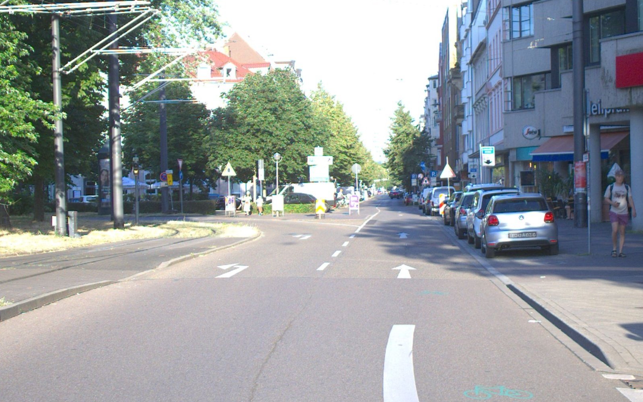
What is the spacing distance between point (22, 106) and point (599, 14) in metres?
22.8

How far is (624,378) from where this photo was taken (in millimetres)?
11313

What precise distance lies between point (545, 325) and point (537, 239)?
1520 cm

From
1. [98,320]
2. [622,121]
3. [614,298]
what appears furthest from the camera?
[622,121]

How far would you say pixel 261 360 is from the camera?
12.6 m

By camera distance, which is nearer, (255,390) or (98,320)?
(255,390)

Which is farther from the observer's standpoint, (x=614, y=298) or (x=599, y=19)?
(x=599, y=19)

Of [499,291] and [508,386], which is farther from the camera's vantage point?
[499,291]

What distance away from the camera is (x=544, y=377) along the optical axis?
1144cm

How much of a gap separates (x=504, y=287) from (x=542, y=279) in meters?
1.82

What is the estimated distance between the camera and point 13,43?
36065 millimetres

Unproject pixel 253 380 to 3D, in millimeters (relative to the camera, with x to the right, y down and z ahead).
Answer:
(-552, 1461, 11236)

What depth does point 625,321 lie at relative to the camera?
15.6 meters

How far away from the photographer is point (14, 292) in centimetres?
2025

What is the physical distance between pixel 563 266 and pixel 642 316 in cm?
1143

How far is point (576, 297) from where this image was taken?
19.1m

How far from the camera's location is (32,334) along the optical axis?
14.9 m

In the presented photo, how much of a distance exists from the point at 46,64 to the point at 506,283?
2544cm

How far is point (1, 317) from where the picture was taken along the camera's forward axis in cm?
1553

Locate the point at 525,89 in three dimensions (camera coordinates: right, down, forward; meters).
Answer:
(11.31, -6.13, 76.33)

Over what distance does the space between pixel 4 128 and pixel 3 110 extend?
0.98 metres

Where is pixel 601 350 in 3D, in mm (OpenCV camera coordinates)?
(2617, 1393, 12920)

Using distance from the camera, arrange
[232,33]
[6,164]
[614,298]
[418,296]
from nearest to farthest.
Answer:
[614,298]
[418,296]
[6,164]
[232,33]
